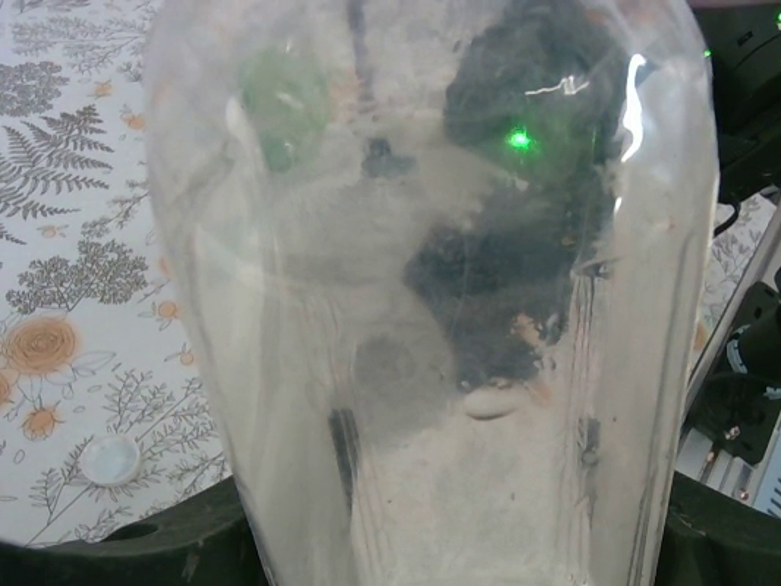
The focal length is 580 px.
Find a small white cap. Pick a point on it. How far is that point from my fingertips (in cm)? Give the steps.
Where the fingertips would meet: pixel (468, 425), depth ≈ 14.9 cm
Small white cap: pixel (109, 462), depth ≈ 34.8 cm
Ahead = object depth - fingertip depth = 34.8 - 14.9 = 19.9 cm
Right of the fingertips ≈ -21.8 cm
Down from the fingertips ≈ 4.8 cm
Distance = sqrt(ahead^2 + right^2 + down^2) = sqrt(19.9^2 + (-21.8)^2 + 4.8^2) = 29.9 cm
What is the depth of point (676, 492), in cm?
9.0
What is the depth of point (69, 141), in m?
0.446
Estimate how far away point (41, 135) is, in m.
0.442
